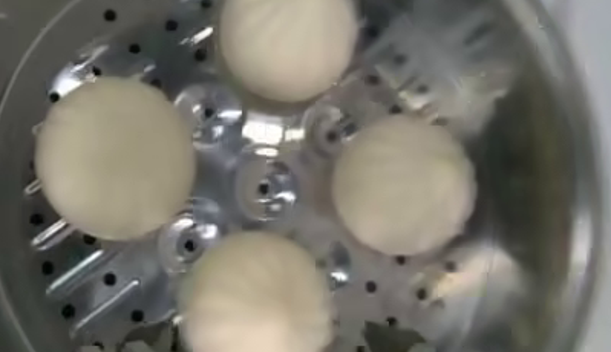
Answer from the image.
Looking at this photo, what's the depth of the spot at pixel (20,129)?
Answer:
around 0.235 meters
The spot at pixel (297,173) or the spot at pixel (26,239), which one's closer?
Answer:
the spot at pixel (26,239)
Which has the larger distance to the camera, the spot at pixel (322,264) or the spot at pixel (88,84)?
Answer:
the spot at pixel (322,264)
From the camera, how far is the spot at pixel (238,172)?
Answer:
around 0.272 meters
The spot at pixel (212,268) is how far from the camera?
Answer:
around 0.223 meters
